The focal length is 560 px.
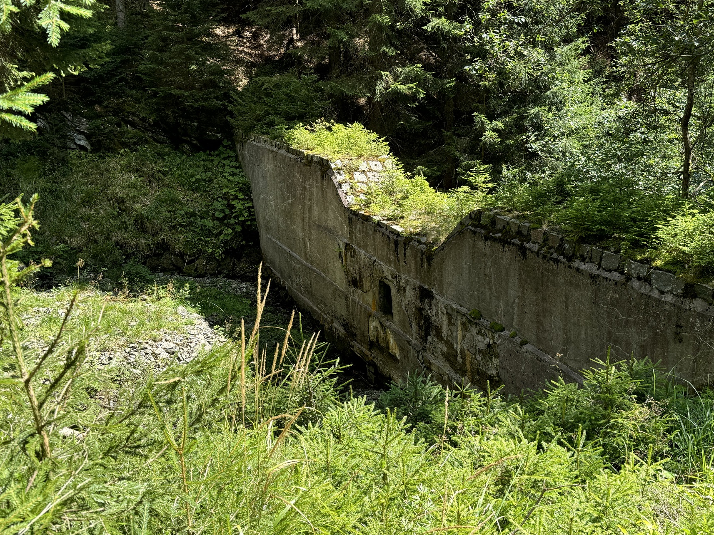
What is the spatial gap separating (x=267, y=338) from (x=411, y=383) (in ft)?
14.1

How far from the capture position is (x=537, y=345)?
5.82m

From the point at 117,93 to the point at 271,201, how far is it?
763 centimetres

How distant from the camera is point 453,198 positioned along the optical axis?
771 cm

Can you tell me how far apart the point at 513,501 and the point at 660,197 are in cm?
408

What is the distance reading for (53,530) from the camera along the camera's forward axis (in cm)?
175

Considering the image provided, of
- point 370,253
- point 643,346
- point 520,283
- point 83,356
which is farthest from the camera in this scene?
point 370,253

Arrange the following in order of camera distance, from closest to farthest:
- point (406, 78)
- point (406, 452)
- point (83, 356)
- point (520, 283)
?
point (83, 356) → point (406, 452) → point (520, 283) → point (406, 78)

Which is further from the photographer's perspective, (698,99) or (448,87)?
(448,87)

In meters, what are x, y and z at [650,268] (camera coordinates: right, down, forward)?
(2.39, 0.01, 4.55)

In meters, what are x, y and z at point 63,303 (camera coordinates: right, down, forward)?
(-4.88, 0.59, 9.29)

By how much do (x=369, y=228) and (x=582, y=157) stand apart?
465 cm

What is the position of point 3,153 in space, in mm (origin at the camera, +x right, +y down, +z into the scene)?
(-9086, -2939, 14352)

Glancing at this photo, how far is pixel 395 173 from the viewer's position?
9.18 meters

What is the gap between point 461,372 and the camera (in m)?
7.08

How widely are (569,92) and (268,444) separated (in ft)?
42.1

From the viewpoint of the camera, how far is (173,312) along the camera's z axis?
9.68m

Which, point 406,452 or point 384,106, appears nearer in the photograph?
point 406,452

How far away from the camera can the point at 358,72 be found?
48.3 feet

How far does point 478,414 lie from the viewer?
4.04 meters

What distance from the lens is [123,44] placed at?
17344mm

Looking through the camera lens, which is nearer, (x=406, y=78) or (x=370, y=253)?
(x=370, y=253)

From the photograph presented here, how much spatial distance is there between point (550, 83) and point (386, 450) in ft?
40.8
